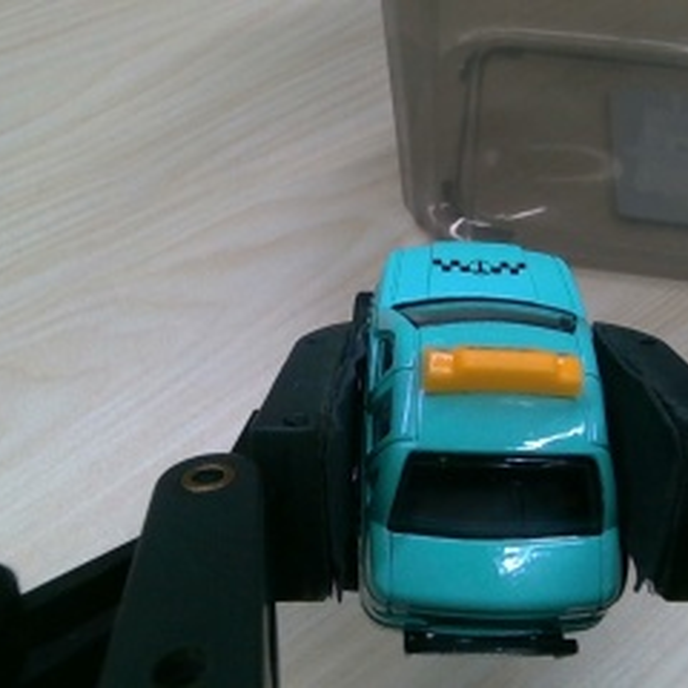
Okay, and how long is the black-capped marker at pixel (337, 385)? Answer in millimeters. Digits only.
Not in this picture.

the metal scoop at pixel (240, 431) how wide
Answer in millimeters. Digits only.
Not visible.

